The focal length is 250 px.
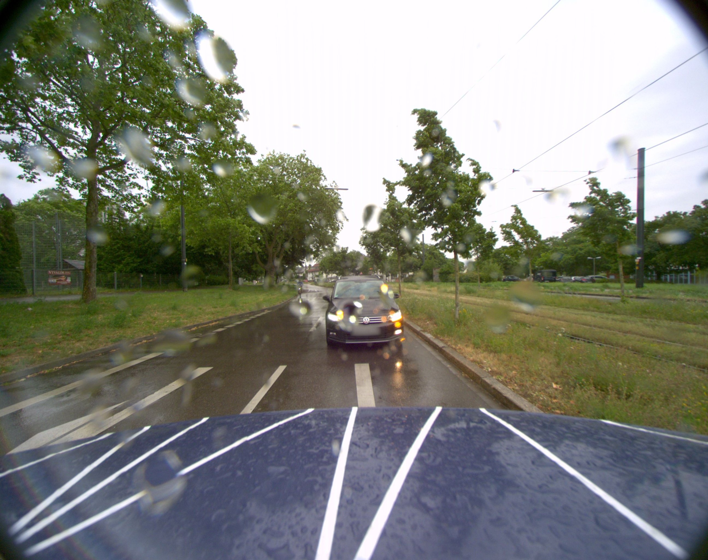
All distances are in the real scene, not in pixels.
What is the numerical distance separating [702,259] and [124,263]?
63904 millimetres

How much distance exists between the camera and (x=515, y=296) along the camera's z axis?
676 inches

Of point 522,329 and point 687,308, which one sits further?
point 687,308

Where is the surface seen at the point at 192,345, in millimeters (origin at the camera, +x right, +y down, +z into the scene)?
(-4476, 1711, 6844)

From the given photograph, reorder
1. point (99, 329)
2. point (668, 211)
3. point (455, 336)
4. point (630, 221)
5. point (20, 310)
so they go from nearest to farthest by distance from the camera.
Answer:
point (455, 336) → point (99, 329) → point (20, 310) → point (630, 221) → point (668, 211)

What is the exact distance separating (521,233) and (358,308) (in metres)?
16.4

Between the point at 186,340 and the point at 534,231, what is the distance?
67.7 ft

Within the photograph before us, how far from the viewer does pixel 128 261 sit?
67.0 feet

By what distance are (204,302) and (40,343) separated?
8384 millimetres

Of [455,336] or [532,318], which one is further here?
[532,318]

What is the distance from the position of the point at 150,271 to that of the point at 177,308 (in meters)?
15.8

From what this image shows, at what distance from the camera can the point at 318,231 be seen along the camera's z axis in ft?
92.0

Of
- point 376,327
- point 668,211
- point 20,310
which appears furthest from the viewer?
point 668,211

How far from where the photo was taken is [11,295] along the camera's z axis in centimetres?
1313

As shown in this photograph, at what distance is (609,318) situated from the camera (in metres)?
9.14

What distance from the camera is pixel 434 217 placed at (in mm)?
6913

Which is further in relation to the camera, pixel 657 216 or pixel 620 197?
pixel 657 216

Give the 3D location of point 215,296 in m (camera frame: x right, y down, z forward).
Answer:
(-9.89, 0.95, 17.61)

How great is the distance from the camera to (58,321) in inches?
303

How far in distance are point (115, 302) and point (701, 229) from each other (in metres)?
48.9

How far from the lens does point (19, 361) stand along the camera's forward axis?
4945 mm

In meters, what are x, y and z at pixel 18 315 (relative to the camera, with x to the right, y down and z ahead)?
(-10.83, 1.06, 7.98)

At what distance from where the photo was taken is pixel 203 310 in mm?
11663
